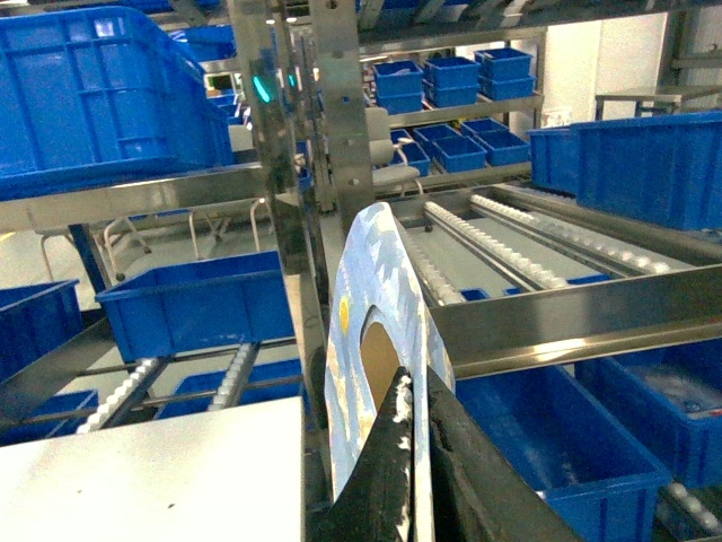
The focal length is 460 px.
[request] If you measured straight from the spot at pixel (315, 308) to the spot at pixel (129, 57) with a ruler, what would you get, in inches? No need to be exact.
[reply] 14
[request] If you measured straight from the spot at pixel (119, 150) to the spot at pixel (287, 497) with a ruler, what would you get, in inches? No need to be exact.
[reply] 17
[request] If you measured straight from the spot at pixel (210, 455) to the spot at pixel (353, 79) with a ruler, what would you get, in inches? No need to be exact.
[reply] 20
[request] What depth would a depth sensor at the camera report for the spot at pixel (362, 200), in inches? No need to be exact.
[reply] 24
